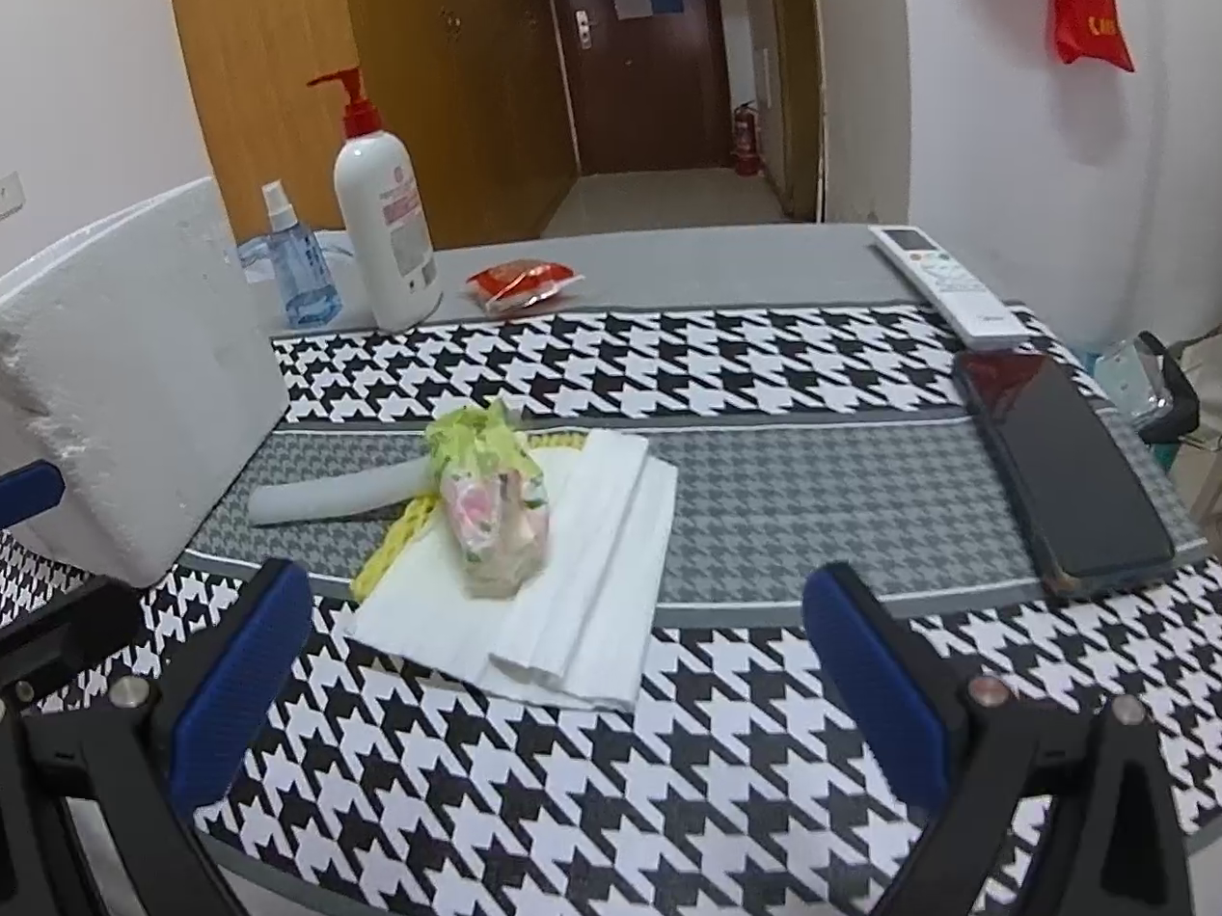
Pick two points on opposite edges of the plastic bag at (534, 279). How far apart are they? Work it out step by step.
Actual size ≈ 7.4 cm
Edge pixels: (475, 297), (571, 269)
Size in the image = √((571 - 475)² + (297 - 269)²) = 100 px
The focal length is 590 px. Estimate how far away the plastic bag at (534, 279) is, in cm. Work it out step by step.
Distance from the camera = focal length × actual size / size in the image = 590 × 7.4 / 100 = 43.7 cm
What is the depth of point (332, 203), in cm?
150.7
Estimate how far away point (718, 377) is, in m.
0.321
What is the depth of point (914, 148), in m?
1.026
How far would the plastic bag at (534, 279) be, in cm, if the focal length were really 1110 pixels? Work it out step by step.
Distance from the camera = focal length × actual size / size in the image = 1110 × 7.4 / 100 = 82.1 cm
